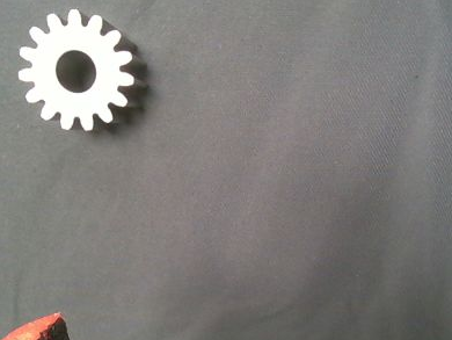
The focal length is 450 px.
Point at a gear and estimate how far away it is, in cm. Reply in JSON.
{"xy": [75, 74], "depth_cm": 16.5}
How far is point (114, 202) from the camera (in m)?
0.19
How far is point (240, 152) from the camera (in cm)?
18.9
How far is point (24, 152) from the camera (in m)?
0.19
